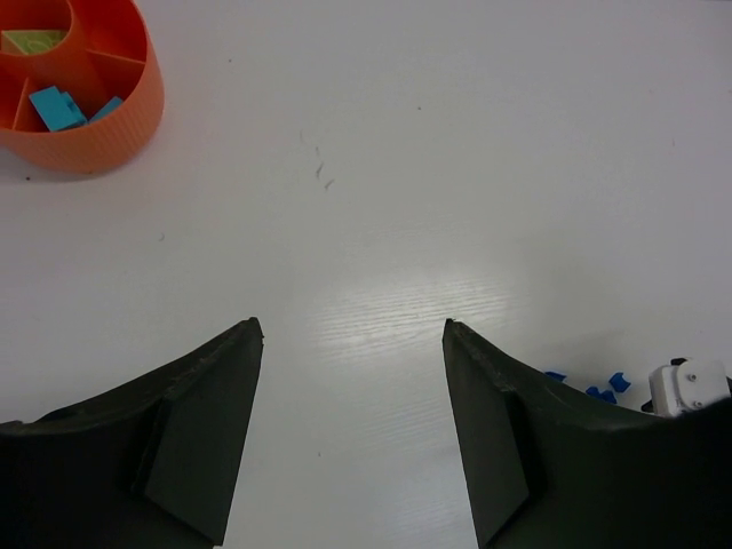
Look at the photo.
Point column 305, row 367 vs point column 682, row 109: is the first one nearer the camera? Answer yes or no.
yes
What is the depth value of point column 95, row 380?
0.37 metres
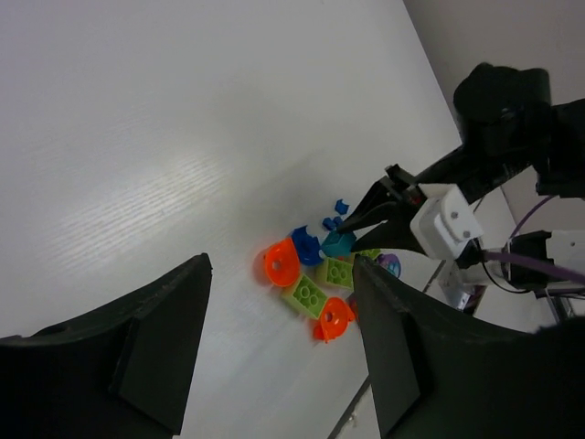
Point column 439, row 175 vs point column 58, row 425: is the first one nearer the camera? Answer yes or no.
no
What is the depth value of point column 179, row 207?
0.35 metres
